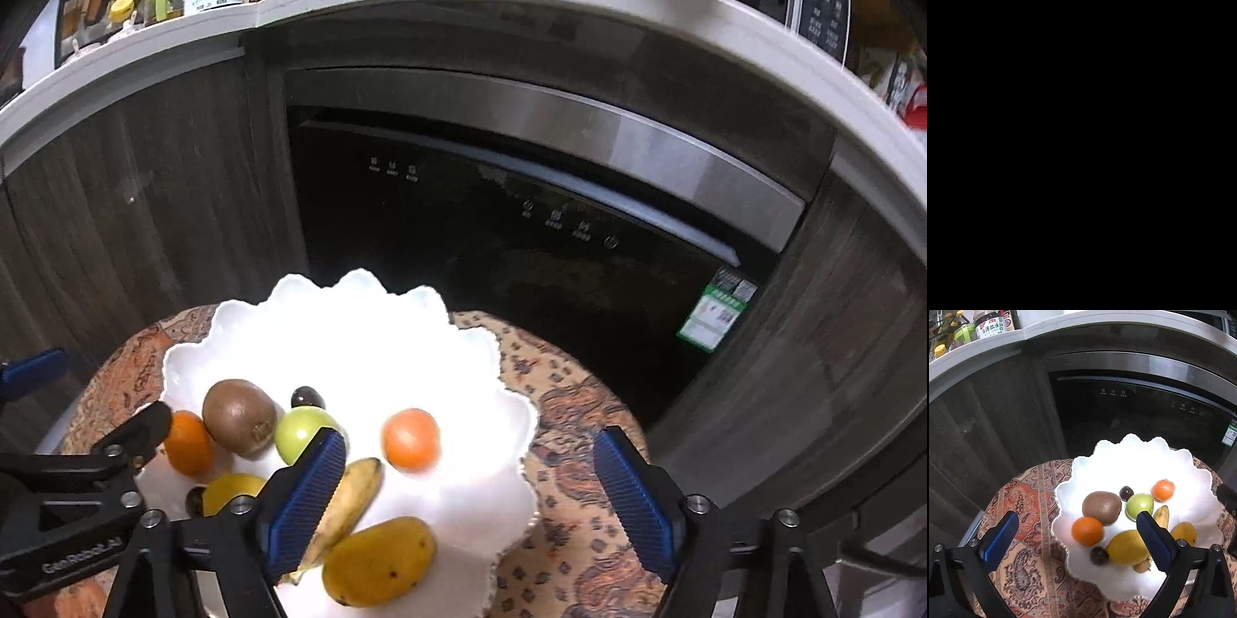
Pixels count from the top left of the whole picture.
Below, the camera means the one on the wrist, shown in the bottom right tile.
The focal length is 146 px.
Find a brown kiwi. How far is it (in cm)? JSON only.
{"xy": [1101, 507], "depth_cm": 20.7}
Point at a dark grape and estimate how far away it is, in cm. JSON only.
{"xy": [1098, 556], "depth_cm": 17.7}
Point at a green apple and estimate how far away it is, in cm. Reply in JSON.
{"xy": [1139, 506], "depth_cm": 20.3}
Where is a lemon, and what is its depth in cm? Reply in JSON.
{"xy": [1126, 547], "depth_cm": 16.1}
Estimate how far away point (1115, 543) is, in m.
0.17
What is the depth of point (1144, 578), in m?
0.16
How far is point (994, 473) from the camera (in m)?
0.37
